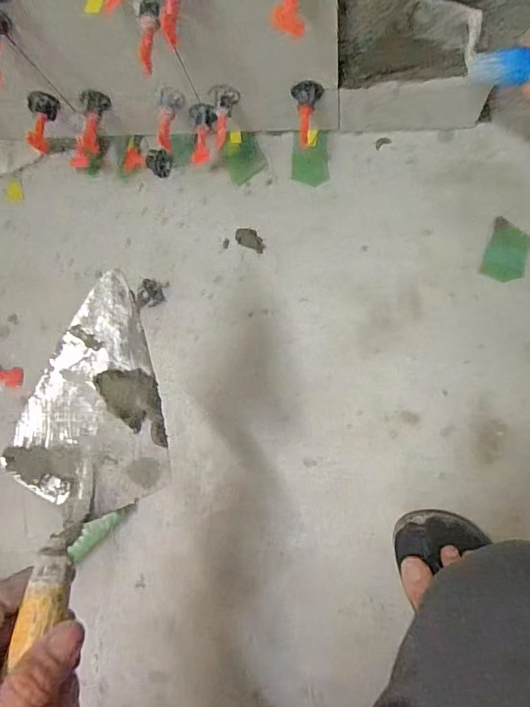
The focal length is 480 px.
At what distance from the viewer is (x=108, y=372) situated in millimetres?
314

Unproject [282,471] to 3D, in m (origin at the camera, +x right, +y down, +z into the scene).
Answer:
(0.020, 0.134, 0.544)

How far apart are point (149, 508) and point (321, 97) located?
0.489 metres

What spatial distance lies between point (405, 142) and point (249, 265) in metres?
0.227

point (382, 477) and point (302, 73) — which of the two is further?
point (382, 477)

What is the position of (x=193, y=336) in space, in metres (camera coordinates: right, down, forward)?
(-0.085, -0.020, 0.574)

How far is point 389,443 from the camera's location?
53.1cm

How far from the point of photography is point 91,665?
561 mm

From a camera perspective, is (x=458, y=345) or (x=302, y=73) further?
(x=458, y=345)

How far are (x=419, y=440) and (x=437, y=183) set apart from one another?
0.289 metres

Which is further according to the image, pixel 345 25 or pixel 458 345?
pixel 458 345

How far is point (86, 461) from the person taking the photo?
1.064 ft

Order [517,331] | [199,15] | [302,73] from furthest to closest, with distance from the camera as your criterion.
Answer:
1. [517,331]
2. [302,73]
3. [199,15]

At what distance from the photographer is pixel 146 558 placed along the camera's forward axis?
558mm

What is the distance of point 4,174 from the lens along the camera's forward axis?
63.1 centimetres

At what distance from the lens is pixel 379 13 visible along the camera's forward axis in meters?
0.415

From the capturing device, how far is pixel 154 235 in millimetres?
595

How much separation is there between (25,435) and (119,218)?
0.364 m

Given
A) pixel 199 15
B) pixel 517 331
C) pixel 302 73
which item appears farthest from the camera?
pixel 517 331

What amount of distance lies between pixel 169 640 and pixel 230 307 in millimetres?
387

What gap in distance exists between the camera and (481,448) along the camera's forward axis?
52.0 cm

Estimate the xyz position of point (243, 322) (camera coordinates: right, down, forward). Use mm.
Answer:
(-26, -37, 569)

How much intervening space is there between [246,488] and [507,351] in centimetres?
32.4
